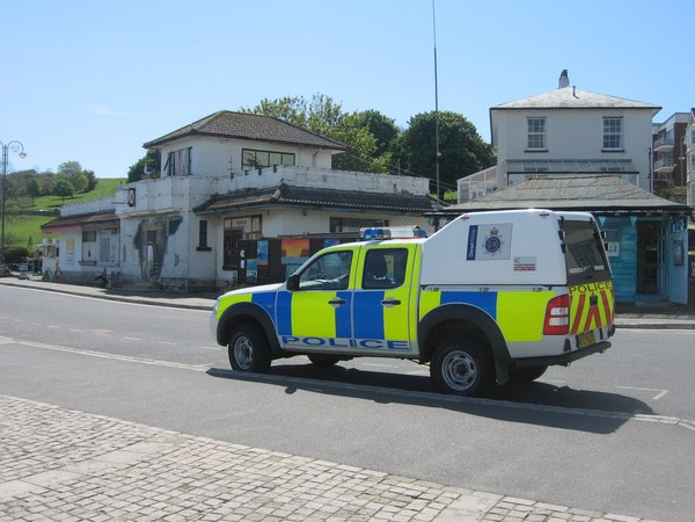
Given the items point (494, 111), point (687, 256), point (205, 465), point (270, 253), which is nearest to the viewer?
point (205, 465)

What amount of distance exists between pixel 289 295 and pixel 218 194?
24661 mm

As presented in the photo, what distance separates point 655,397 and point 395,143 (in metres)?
66.9

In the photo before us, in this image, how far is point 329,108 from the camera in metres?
61.3

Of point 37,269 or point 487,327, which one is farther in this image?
point 37,269

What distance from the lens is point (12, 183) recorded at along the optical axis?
229 feet

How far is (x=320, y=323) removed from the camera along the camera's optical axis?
30.4ft

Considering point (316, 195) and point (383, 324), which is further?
point (316, 195)

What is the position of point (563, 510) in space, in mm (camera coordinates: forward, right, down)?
(4584, 1416, 1637)

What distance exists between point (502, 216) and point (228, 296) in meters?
4.32

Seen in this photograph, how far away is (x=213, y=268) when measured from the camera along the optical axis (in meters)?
33.7

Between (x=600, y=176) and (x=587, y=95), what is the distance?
1672cm

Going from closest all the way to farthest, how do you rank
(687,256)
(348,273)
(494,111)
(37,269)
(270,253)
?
1. (348,273)
2. (687,256)
3. (270,253)
4. (494,111)
5. (37,269)

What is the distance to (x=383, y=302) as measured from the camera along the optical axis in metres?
8.71

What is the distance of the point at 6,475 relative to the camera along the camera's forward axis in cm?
548

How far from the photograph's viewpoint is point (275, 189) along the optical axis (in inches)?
1153

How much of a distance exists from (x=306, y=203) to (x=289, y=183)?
1.75 m

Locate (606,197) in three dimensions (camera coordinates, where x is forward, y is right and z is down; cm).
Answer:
(2267, 840, -205)

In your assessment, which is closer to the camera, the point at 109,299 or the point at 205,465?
the point at 205,465

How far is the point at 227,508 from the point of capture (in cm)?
472

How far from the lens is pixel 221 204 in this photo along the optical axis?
31463 mm

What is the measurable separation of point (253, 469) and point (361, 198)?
26184 millimetres

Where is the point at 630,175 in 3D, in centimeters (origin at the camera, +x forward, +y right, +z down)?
(3492, 1416, -426)
